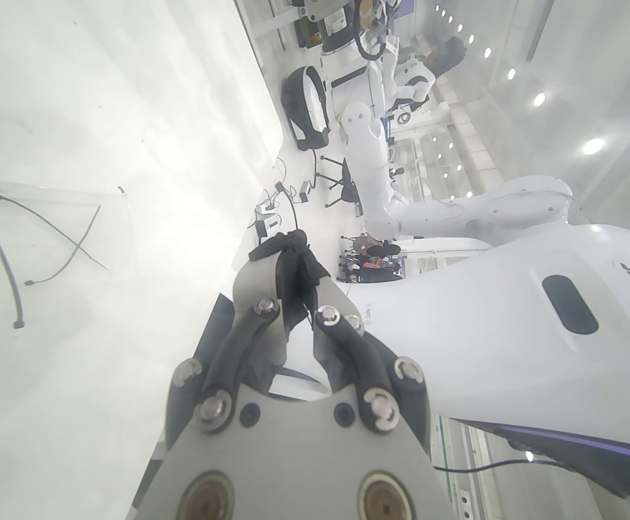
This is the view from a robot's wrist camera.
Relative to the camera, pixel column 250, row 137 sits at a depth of 51.8cm.
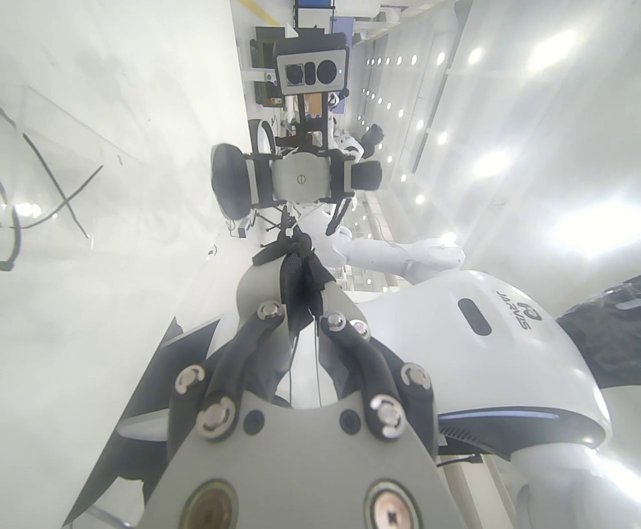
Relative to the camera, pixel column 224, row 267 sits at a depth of 218.4cm.
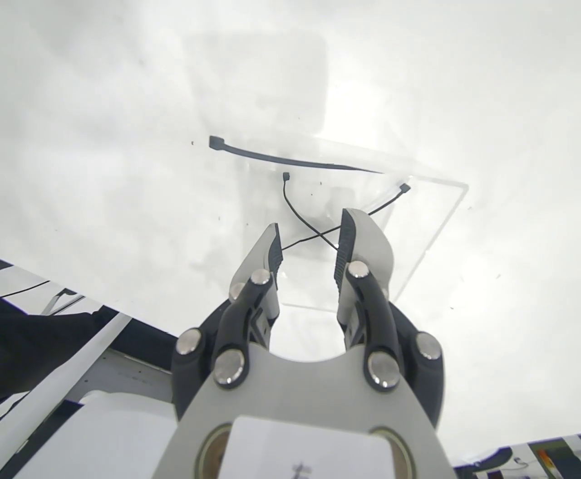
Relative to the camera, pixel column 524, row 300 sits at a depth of 18.3cm.
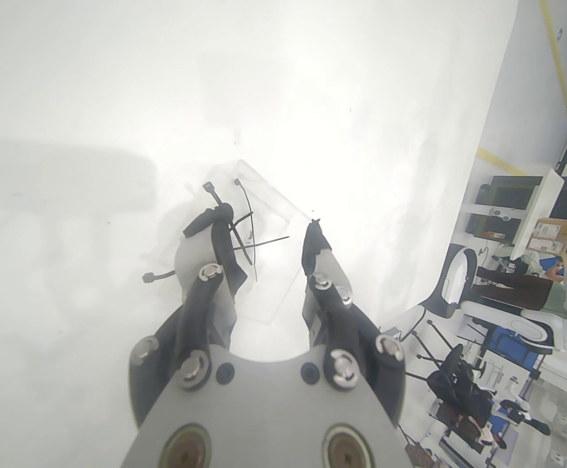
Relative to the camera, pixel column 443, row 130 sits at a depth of 32.0cm.
